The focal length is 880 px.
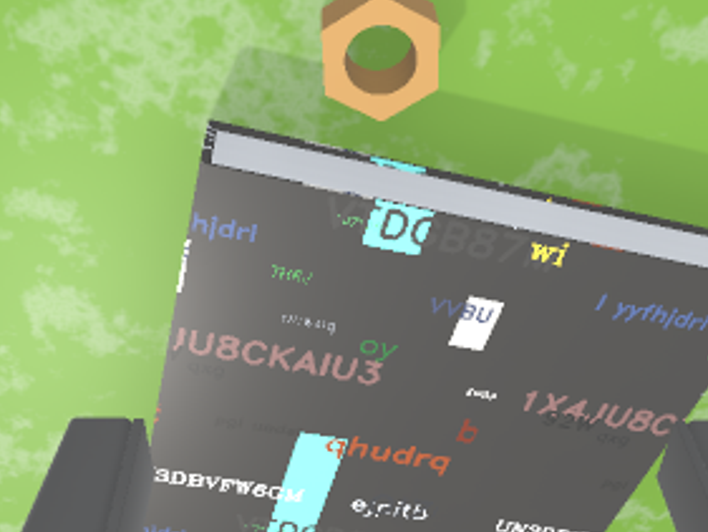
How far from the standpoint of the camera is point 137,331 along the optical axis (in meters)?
0.26

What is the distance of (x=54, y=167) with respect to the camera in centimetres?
22.6

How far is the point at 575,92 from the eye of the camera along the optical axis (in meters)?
0.22

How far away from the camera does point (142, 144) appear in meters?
0.22

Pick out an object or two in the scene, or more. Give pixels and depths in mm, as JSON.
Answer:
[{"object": "book", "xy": [406, 399], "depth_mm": 249}, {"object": "nut", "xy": [389, 81], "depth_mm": 208}]

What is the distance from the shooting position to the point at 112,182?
0.23 meters

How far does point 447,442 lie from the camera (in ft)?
0.85

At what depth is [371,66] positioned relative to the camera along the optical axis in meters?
0.21
